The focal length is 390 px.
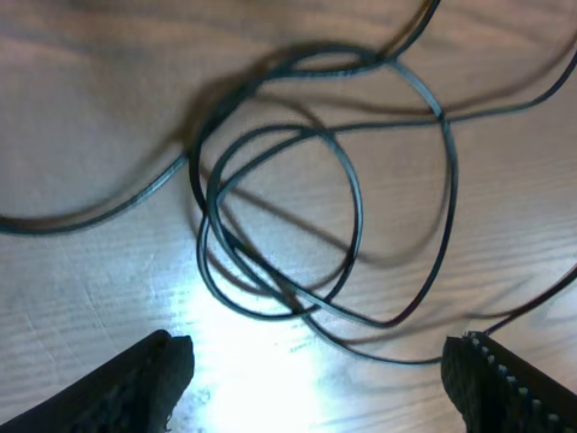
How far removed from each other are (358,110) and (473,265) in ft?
0.503

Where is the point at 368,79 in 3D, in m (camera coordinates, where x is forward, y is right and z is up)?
(0.223, 0.046, 0.079)

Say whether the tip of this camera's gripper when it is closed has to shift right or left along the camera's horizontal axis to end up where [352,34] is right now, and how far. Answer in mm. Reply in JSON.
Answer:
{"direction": "right", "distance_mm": 29}

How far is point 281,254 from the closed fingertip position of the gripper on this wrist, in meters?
0.145

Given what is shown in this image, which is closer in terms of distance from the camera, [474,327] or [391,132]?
[391,132]

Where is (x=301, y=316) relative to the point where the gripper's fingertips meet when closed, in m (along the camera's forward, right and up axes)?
(0.156, 0.002, -0.031)

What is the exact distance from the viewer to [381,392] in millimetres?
297

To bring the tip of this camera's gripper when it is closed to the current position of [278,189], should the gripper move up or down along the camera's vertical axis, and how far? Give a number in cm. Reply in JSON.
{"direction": "up", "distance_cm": 4.9}

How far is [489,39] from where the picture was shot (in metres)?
0.239

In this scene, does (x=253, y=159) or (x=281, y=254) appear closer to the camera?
(x=253, y=159)

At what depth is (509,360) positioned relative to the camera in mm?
74

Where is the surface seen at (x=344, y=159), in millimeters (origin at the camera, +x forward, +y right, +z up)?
(231, 34, 34)

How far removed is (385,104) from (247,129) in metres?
0.085

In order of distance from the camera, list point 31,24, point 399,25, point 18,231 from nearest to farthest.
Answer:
point 31,24
point 18,231
point 399,25

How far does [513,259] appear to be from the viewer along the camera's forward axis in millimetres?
299

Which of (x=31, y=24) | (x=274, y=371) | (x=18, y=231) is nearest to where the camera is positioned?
(x=31, y=24)

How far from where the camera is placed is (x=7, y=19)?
172 mm

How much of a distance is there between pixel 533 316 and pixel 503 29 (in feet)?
0.786

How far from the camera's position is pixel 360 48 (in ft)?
0.710

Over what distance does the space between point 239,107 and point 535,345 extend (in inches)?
13.16

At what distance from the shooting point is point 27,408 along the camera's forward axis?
22.1 cm

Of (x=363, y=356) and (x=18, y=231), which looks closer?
(x=18, y=231)

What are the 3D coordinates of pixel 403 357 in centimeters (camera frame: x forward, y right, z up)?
(29.3, 8.8, -10.9)

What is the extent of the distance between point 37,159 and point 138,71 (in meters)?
0.062

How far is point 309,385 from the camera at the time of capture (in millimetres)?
274

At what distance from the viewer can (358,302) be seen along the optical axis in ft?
0.872
